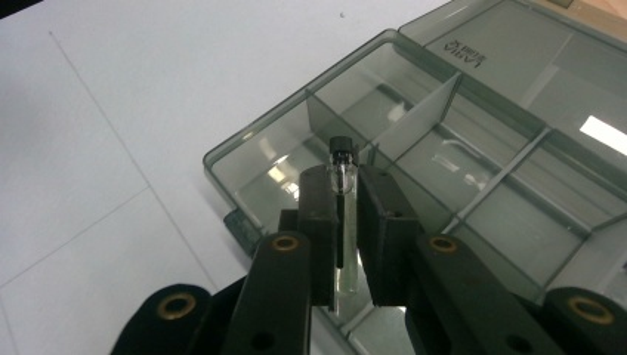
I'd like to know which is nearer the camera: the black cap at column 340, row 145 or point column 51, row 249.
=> The black cap at column 340, row 145 is closer.
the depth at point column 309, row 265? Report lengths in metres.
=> About 0.065 metres from the camera.
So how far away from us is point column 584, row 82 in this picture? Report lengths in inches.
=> 8.0 inches from the camera.
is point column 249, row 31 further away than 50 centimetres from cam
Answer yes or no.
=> no
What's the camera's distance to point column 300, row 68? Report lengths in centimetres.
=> About 23.0 centimetres from the camera.
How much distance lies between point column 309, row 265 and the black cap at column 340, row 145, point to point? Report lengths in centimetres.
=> Around 4.4 centimetres, point to point.
